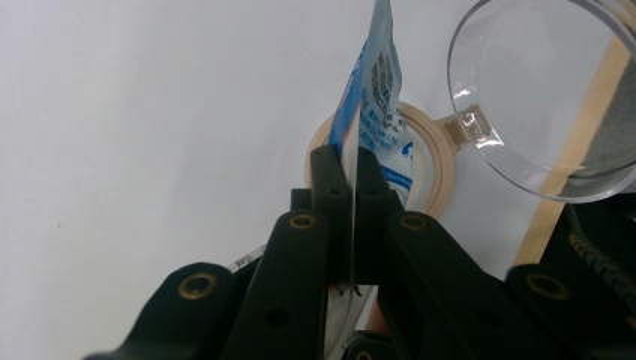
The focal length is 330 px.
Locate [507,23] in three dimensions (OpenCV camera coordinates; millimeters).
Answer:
(151, -125, 257)

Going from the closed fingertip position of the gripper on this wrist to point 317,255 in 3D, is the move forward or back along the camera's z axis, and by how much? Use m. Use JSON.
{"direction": "back", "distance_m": 0.045}

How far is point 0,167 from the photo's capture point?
0.962 ft

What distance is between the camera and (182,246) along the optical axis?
0.280 m

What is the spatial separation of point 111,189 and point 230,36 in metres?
0.169

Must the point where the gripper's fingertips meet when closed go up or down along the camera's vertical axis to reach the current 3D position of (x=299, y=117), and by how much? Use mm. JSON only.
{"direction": "up", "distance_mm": 54}

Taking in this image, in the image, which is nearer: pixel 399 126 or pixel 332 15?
pixel 399 126

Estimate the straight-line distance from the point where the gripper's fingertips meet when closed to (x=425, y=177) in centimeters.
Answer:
7.8

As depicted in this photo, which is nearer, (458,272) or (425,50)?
(458,272)

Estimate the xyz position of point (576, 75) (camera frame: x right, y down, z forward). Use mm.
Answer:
(204, -83, 255)

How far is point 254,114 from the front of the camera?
273 mm

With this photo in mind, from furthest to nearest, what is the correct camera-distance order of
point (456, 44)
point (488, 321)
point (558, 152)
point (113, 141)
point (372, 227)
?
point (113, 141), point (558, 152), point (456, 44), point (372, 227), point (488, 321)

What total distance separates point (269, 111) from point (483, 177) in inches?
7.26

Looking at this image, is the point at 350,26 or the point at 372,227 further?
the point at 350,26

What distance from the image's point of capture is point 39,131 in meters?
0.290

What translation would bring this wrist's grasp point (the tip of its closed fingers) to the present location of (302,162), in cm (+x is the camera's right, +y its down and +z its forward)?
(-2.3, -1.7, 16.0)

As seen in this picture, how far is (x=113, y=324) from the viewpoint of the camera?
0.939ft

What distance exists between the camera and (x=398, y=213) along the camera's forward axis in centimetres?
8.2

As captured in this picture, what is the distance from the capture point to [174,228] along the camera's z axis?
28.1cm

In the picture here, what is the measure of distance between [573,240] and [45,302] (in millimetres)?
461

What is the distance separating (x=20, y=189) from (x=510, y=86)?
432 mm

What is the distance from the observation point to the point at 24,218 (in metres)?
0.292

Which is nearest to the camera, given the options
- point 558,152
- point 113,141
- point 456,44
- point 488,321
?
point 488,321

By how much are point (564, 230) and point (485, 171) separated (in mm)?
84

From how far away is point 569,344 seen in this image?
4.9cm

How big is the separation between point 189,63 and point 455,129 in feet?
0.735

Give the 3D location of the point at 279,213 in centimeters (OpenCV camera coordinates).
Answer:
(-3.2, 2.8, 27.3)
